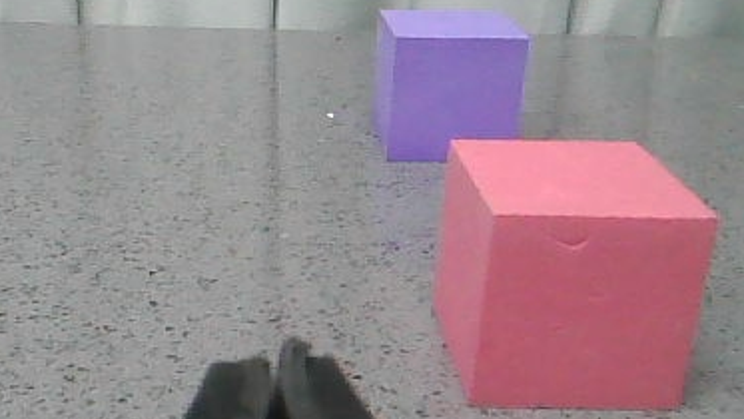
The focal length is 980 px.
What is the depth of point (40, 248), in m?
0.37
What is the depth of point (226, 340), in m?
0.31
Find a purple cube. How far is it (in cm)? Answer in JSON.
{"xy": [449, 66], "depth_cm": 44.7}
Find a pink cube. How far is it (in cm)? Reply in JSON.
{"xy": [577, 242], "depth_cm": 26.0}
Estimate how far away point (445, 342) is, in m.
0.31
